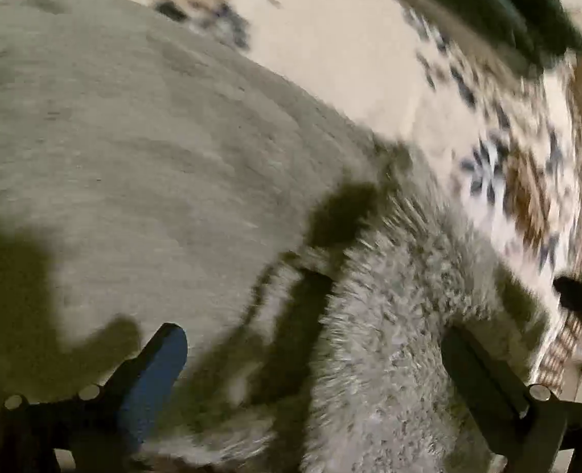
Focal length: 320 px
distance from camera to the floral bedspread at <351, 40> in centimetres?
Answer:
23.2 cm
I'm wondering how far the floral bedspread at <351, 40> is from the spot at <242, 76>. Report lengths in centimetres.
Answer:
12.2 cm
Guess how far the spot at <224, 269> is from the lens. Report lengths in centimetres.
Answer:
16.6 cm
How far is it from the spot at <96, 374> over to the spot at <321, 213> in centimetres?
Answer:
15.9 cm
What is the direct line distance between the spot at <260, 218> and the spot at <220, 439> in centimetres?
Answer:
12.5 cm
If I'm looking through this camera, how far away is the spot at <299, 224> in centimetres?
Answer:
18.6 cm
